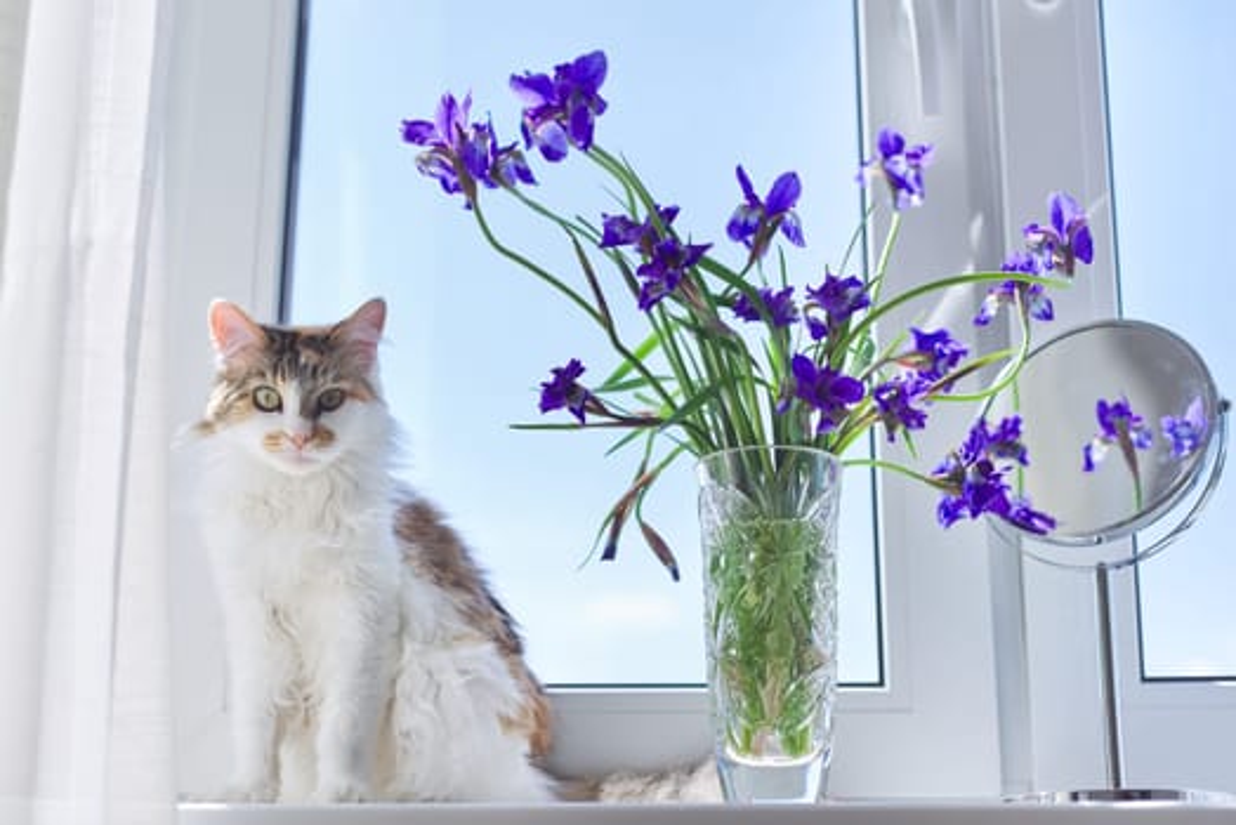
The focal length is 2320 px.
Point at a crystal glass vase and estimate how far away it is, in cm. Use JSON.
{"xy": [770, 618], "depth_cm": 165.8}
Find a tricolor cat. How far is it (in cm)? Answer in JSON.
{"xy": [357, 597], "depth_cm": 173.8}
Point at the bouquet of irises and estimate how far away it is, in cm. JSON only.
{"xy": [748, 307], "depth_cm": 173.1}
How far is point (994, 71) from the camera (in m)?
2.027
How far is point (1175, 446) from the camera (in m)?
1.804
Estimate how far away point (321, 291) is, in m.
2.030
